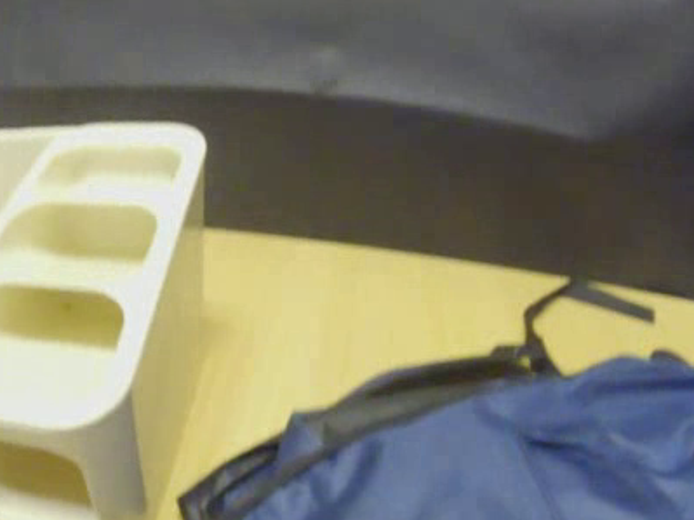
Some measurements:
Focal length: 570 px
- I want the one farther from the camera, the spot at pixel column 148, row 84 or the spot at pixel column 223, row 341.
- The spot at pixel column 148, row 84, by depth.
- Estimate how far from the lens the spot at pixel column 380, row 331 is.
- That's 52.7 centimetres.
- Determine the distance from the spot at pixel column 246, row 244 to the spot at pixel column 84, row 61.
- About 31.3 centimetres apart.
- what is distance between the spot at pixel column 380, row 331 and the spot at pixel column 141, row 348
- 32.8 centimetres
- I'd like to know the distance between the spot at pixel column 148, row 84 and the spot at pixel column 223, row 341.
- My estimate is 34.6 centimetres.
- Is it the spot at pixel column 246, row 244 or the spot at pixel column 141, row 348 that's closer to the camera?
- Pretty sure it's the spot at pixel column 141, row 348.
